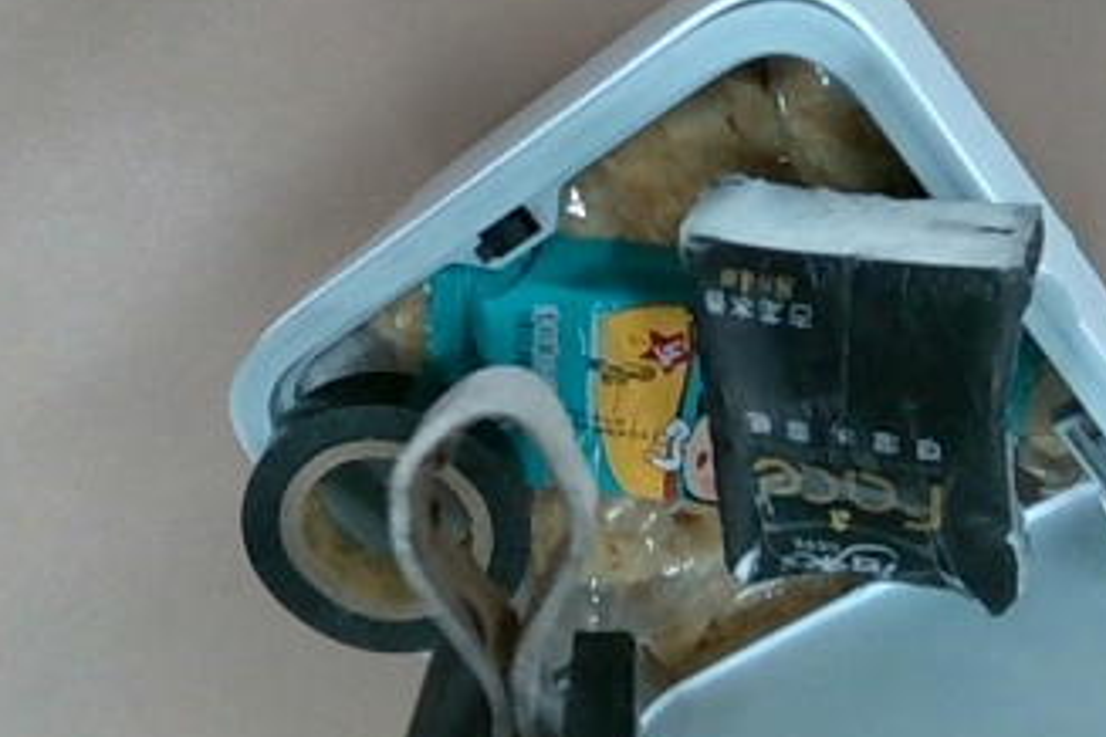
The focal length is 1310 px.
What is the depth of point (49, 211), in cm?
39.2
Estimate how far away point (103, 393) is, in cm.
41.2
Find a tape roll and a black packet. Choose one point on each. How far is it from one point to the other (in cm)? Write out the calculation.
Tape roll: at (343, 529), depth ≈ 25.8 cm
Black packet: at (854, 397), depth ≈ 20.3 cm
Gap across the image ≈ 9.7 cm
Depth gap = 25.8 - 20.3 = 5.5 cm
Straight-line distance = √(gap across the image² + depth gap²) = √(9.7² + 5.5²) = 11.2 cm
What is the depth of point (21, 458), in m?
0.428
